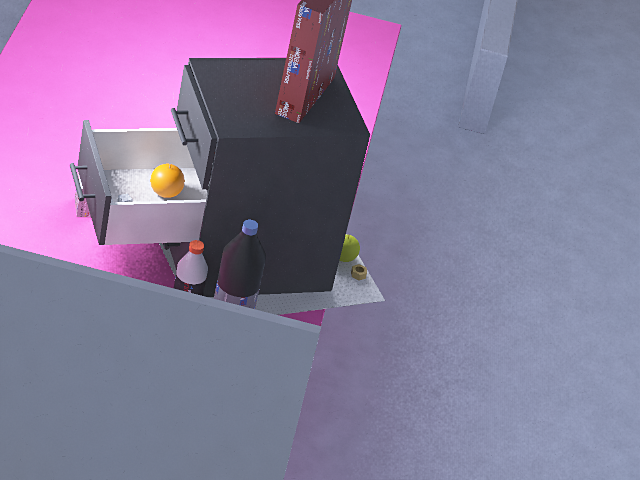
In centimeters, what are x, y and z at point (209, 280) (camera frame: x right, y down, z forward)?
(-23.5, 8.6, 408.7)

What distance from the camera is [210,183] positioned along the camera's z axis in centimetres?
391.0

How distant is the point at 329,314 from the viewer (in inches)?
203.19

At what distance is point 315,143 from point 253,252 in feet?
0.860

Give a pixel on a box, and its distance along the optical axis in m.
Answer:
[311, 55], 3.825 m

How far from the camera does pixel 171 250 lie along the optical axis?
13.742ft

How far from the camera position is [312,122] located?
3940 millimetres

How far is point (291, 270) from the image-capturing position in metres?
4.133

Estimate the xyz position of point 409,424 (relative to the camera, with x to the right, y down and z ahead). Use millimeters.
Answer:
(228, 469, 4890)

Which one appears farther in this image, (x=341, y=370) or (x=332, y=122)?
(x=341, y=370)

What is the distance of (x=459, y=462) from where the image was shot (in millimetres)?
4817

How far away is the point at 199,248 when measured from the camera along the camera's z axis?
392.7cm

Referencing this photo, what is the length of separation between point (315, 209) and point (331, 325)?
113.2 centimetres

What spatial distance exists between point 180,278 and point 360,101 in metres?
1.011

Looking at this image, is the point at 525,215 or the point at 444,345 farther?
the point at 525,215

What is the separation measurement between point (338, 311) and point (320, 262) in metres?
1.048

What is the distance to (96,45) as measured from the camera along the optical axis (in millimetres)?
4770
